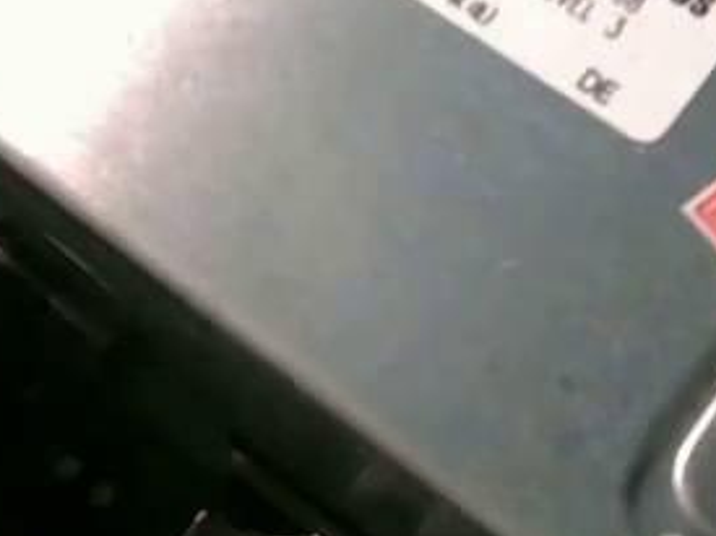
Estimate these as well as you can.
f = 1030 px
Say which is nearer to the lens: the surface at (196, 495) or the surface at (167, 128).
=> The surface at (167, 128).
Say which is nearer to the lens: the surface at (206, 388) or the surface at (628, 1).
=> The surface at (628, 1).
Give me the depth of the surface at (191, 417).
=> 0.197 m.
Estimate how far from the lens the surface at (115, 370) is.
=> 0.202 m.
